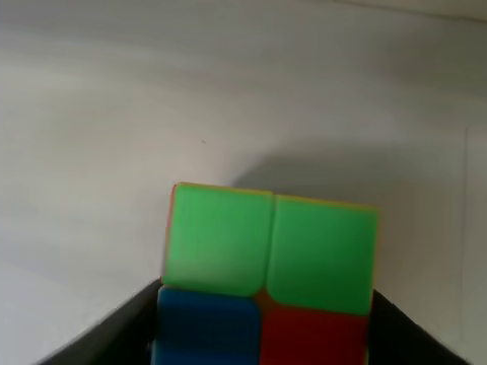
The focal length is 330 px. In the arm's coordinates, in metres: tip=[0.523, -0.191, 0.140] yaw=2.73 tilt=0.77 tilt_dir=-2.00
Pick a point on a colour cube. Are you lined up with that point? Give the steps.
Colour cube: pixel (266, 294)
Going straight down, the gripper lands at: (262, 287)
Error right in the image ≈ 0.002 m
Error up in the image ≈ -0.001 m
Image right, in the arm's axes = (cos(yaw), sin(yaw)) = (cos(2.73), sin(2.73)) = (-0.916, 0.400)
Image up, in the arm's axes = (-sin(yaw), cos(yaw)) = (-0.400, -0.916)
Move = error right × image right + error up × image up = 0.002 × (-0.916, 0.400) + (-0.001) × (-0.400, -0.916) = (-0.001, 0.002) m
New position = tip + move = (0.523, -0.191) + (-0.001, 0.002) = (0.522, -0.189) m
Distance to move = √((-0.001)² + 0.002²) = 0.002 m
Lined up (within 0.02 m)? 0.002 < 0.02, so yes
